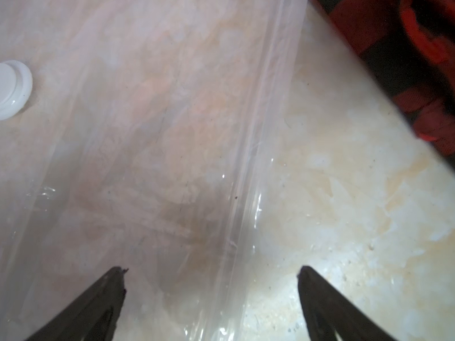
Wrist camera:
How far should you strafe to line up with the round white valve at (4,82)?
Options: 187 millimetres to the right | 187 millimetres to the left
187 millimetres to the left
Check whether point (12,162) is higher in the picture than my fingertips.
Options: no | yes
yes
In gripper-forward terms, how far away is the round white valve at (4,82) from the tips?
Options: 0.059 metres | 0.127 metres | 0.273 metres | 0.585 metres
0.127 metres
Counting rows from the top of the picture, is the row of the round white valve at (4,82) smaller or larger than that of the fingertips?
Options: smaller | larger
smaller
